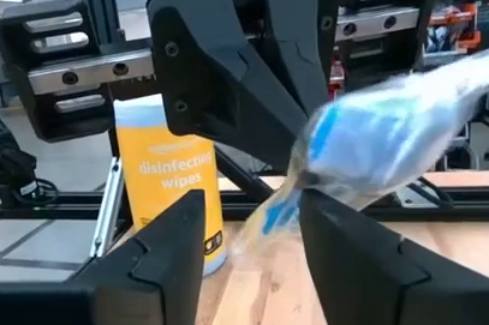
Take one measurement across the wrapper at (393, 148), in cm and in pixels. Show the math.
True size ≈ 2.8 cm
Edges: (362, 90), (411, 181)
Size in the image = √((411 - 362)² + (181 - 90)²) = 103 px
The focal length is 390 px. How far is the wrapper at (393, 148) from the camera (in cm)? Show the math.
Depth = focal length × true size / size in the image = 390 × 2.8 / 103 = 10.6 cm
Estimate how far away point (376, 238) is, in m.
0.07
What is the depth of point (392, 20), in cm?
18.3
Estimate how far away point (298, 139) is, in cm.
11.2
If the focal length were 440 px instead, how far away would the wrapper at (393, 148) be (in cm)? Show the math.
Depth = focal length × true size / size in the image = 440 × 2.8 / 103 = 12.0 cm
